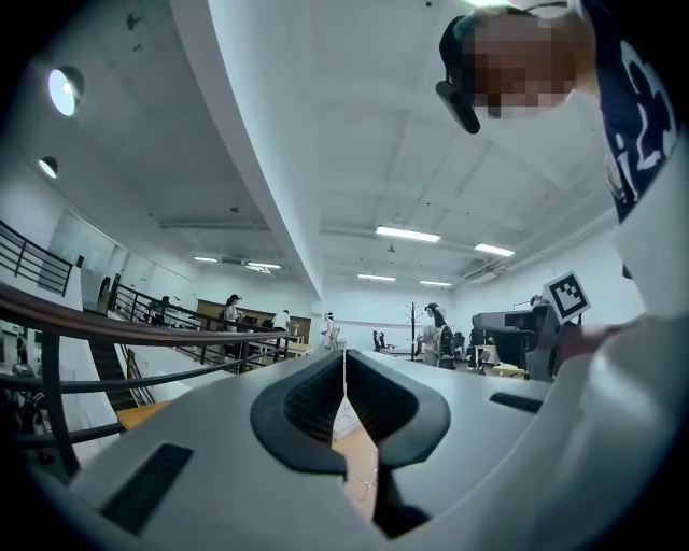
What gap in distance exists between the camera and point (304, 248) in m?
2.76

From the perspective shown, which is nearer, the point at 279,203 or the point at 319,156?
the point at 279,203

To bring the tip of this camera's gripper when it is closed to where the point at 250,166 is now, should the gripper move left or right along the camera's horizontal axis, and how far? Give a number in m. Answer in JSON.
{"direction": "left", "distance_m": 0.706}

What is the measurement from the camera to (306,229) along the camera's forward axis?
281.5 cm

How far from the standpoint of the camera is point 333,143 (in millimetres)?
2186

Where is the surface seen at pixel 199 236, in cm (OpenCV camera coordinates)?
(-485.7, -124.4, 439.5)

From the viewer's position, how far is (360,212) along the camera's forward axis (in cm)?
361.4

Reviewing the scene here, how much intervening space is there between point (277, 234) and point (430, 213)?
10.922 ft

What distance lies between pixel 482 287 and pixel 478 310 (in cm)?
84.7

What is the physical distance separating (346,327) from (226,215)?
5.24 meters

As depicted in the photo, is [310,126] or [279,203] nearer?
[279,203]

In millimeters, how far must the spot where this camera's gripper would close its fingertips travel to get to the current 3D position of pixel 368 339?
6194

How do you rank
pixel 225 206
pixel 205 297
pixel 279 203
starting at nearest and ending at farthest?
pixel 279 203 < pixel 225 206 < pixel 205 297

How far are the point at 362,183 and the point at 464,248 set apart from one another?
363.2 centimetres

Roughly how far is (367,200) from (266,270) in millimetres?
4191

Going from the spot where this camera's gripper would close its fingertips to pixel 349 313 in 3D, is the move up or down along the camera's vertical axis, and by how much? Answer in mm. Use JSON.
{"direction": "down", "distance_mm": 1465}

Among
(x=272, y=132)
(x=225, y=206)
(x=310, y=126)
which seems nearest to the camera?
(x=272, y=132)

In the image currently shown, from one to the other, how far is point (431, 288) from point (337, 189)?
5.41 meters

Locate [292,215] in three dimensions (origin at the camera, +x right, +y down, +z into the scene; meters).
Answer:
(-0.642, -0.723, 1.945)

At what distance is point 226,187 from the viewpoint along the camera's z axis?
9.114 feet

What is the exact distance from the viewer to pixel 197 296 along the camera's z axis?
5584 mm

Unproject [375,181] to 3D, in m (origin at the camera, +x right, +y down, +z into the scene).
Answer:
(0.606, -1.734, 2.810)

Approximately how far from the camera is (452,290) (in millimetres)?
6262

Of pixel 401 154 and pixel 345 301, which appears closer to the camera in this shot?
pixel 401 154

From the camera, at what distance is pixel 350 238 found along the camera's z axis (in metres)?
4.42

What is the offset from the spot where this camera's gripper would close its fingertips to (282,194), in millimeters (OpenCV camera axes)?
(-637, -874, 1432)

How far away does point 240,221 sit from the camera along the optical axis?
150.51 inches
